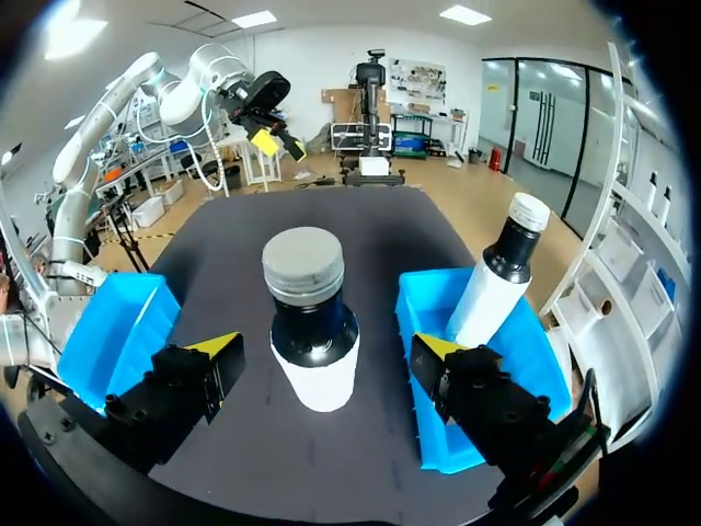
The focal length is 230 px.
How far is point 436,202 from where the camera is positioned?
2.21 meters

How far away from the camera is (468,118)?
3.47m

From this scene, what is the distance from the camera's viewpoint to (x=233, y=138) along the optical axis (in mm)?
1922

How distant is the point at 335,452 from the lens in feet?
0.57

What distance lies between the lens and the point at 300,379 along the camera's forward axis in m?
0.15

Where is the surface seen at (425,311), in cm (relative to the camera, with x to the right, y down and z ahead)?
(12.5, 7.9, 30.8)

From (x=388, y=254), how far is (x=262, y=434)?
1.137 ft

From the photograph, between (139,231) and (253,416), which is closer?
(253,416)

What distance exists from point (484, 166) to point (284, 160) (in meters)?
3.50

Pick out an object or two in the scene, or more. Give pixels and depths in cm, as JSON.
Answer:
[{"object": "bottle", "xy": [308, 279], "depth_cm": 10.1}]

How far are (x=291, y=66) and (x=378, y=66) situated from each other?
2.13 m

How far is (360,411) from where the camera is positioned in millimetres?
209

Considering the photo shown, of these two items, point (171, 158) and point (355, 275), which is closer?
point (355, 275)

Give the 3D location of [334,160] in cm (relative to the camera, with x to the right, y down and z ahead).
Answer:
(-4.8, -144.2, 328.0)

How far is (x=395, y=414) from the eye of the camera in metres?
0.20

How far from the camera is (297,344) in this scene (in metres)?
0.13

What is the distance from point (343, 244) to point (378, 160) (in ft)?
7.05

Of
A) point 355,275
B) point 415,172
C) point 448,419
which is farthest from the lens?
point 415,172
